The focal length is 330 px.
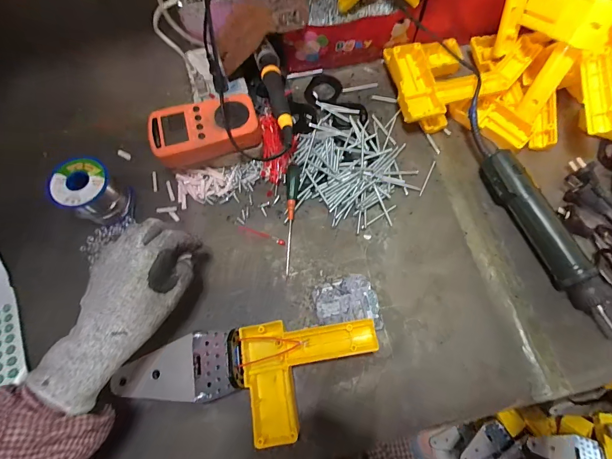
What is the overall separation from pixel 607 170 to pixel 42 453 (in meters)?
0.685

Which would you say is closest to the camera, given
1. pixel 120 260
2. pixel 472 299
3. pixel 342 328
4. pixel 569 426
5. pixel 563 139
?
pixel 120 260

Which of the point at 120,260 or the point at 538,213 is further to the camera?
the point at 538,213

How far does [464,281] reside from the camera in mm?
391

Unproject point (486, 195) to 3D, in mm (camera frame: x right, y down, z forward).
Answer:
(249, -47, 433)

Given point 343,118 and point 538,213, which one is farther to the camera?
point 343,118

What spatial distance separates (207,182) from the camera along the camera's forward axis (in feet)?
1.443

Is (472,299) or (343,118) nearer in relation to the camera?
(472,299)

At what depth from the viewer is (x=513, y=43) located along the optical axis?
1.456 ft

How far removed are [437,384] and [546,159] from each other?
35.2 centimetres

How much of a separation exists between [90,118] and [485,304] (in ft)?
2.147

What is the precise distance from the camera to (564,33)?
0.369 metres

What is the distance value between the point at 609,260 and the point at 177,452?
0.550 metres

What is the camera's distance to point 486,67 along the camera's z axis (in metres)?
0.488

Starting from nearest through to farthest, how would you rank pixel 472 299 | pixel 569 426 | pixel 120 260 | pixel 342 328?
pixel 120 260 < pixel 342 328 < pixel 472 299 < pixel 569 426

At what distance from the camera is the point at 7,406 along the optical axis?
10.20 inches

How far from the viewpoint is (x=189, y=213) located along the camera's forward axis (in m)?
0.435

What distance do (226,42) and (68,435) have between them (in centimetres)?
46.3

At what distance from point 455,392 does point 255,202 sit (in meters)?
0.327

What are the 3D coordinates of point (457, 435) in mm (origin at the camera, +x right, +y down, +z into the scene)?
(468, 631, 989)

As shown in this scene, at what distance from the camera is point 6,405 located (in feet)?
0.851

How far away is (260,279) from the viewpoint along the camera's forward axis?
0.408m

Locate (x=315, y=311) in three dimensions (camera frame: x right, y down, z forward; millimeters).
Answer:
(12, 97, 388)
